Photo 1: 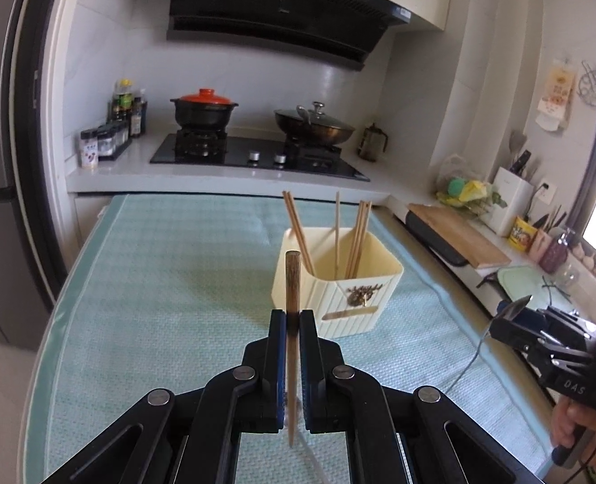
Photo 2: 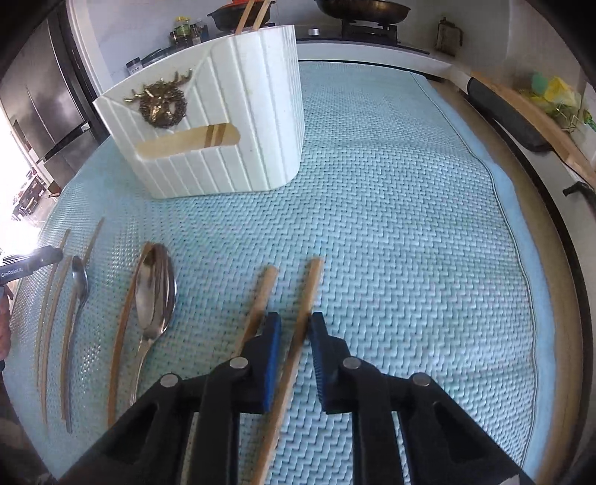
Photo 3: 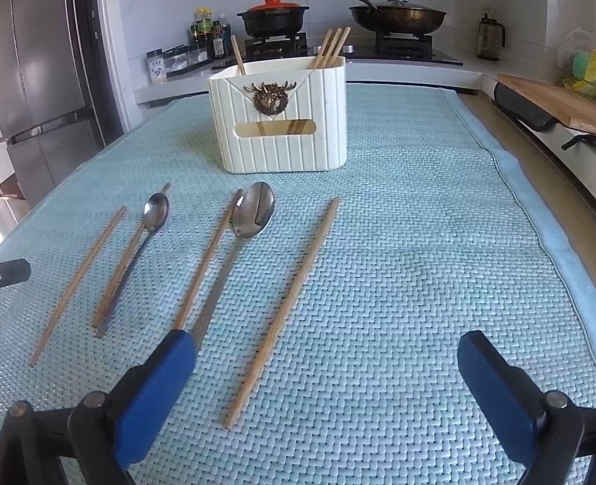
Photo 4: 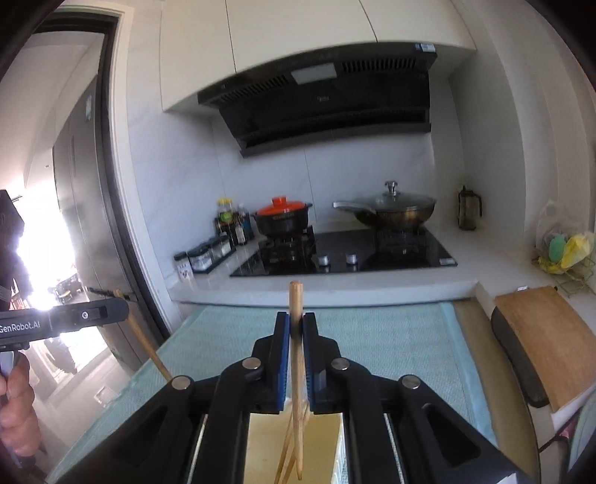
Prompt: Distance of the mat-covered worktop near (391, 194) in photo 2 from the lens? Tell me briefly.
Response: The camera is 16.8 cm from the mat-covered worktop near (391, 194) in photo 2.

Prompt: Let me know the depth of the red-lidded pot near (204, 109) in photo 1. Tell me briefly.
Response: It's about 79.3 cm away.

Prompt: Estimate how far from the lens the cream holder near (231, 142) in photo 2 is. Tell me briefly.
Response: It's roughly 13.6 cm from the lens.

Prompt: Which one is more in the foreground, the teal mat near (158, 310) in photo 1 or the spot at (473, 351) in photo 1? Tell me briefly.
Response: Looks like the teal mat near (158, 310) in photo 1.

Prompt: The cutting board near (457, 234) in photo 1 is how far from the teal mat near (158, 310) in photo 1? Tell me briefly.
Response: approx 74.7 cm

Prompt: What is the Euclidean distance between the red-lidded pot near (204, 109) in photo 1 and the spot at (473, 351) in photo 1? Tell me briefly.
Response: ~98.2 cm

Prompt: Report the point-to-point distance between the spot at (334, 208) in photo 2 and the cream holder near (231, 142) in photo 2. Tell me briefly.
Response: Looks like 8.7 cm.

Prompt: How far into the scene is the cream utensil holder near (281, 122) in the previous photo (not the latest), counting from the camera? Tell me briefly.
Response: The depth is 34.2 cm.

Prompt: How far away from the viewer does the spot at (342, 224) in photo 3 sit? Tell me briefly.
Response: Close to 29.1 cm.

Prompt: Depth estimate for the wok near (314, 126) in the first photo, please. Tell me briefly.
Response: I'd say 88.0 cm.

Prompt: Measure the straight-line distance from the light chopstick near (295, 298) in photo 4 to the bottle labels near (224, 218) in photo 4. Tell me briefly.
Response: Looks like 103.3 cm.

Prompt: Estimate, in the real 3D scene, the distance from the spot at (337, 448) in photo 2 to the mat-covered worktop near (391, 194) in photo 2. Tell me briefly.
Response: I get 17.9 cm.

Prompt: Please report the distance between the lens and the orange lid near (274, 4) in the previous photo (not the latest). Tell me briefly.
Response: It's 83.8 cm away.

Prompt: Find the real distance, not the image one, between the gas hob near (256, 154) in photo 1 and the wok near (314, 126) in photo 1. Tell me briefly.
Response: Roughly 22.2 cm.

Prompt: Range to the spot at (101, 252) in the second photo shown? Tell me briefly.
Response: Close to 17.4 cm.

